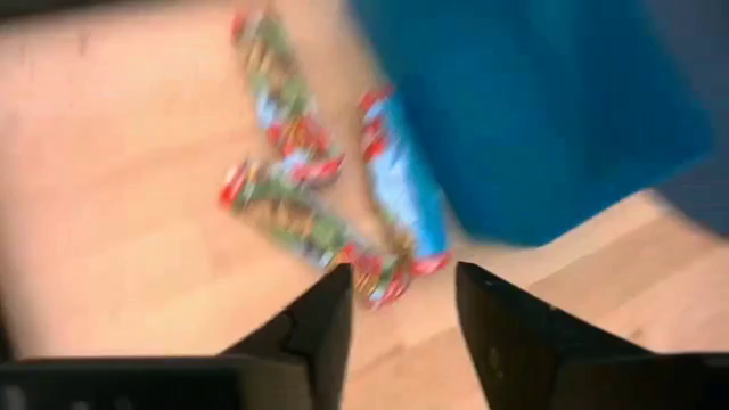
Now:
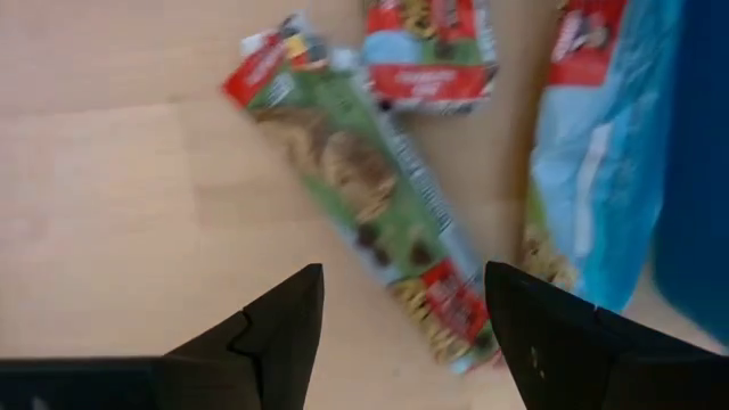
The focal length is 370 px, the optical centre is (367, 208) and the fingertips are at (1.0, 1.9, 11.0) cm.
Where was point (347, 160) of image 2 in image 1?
[288, 210]
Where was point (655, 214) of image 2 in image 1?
[439, 196]
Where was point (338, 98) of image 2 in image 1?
[276, 189]
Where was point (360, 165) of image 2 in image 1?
[297, 208]
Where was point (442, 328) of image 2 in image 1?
[360, 275]
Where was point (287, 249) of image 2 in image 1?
[265, 272]
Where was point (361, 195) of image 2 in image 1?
[298, 222]
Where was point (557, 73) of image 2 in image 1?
[368, 153]
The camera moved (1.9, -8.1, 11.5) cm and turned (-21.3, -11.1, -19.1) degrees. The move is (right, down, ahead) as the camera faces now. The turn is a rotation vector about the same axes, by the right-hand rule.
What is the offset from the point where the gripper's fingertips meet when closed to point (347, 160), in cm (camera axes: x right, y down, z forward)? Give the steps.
In image 1: (288, 210)
Lens distortion: small
With the camera's turn undone = (288, 210) rotated by (21.3, 11.1, 19.1) degrees = (385, 54)
Disparity in y = 54 - 160 = -106 px
Pixels from centre = 54 - 208 = -154 px
Depth = (focal length × move down - pixels from centre × move ahead) / disparity = (370 × (-8.1) - (-154) × 11.5) / (-106) = (-2997 - (-1771)) / (-106) = -1226 / (-106) = 11.6 cm
Right of the camera = (x - centre x) × depth / focal length = (347 - 367) × 11.6 / 370 = -0.6 cm
Down from the camera = (y - centre y) × depth / focal length = (160 - 208) × 11.6 / 370 = -1.5 cm
Offset = (right, down, depth) - fingertips = (-0.6, -1.5, 11.6) - (1.0, 1.9, 11.0) = (-1.6, -3.4, 0.6) cm
Between the fingers? no
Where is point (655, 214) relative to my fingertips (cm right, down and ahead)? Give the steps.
In image 1: (439, 196)
Lens distortion: small
With the camera's turn undone = (439, 196) rotated by (21.3, 11.1, 19.1) degrees = (550, 89)
Disparity in y = 89 - 214 = -125 px
Pixels from centre = 89 - 208 = -119 px
Depth = (focal length × move down - pixels from centre × move ahead) / disparity = (370 × (-8.1) - (-119) × 11.5) / (-125) = (-2997 - (-1368.5)) / (-125) = -1628.5 / (-125) = 13.0 cm
Right of the camera ≈ 10.3 cm
Down from the camera ≈ 0.2 cm
Offset = (right, down, depth) - fingertips = (10.3, 0.2, 13.0) - (1.0, 1.9, 11.0) = (9.3, -1.7, 2.0) cm
Between the fingers? no
